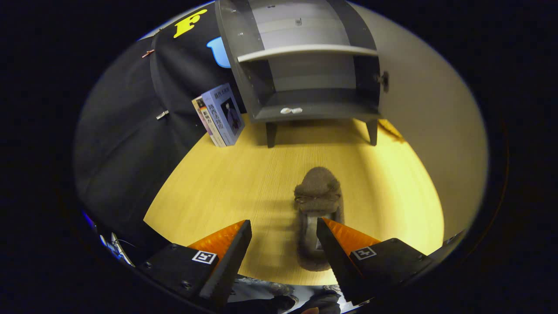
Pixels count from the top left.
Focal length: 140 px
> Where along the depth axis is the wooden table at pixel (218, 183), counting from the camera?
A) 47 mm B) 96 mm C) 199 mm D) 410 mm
D
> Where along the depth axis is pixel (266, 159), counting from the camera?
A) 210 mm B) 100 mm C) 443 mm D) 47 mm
C
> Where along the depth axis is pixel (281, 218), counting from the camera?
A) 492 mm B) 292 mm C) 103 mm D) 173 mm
B
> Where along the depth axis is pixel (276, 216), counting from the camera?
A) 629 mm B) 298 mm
B
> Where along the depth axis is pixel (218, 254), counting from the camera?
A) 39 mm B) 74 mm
B
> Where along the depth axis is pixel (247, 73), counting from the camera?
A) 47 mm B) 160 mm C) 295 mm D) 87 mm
C
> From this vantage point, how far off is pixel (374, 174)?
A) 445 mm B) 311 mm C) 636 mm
B
